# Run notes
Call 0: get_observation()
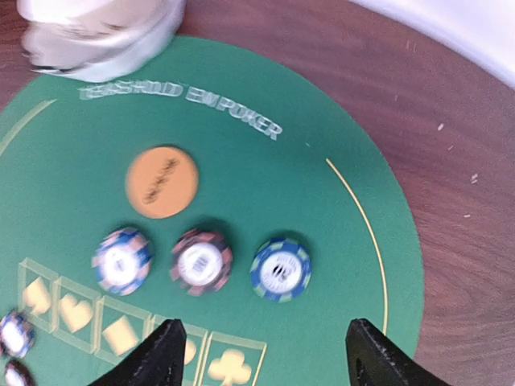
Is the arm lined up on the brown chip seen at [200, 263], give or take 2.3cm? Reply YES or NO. NO
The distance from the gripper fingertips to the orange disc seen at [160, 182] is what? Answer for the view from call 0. 12.7cm
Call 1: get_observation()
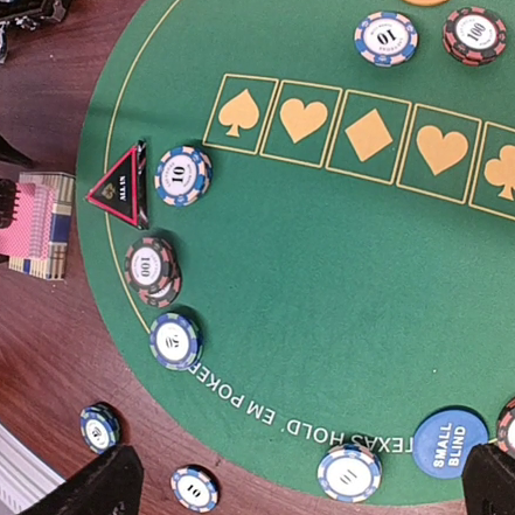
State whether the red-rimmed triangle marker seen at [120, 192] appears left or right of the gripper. left
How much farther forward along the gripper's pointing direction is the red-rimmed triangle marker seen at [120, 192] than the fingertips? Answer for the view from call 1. 20.8cm
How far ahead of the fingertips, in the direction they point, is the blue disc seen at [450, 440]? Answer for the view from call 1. 9.2cm
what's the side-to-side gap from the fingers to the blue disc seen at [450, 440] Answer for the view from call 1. right: 9.3cm
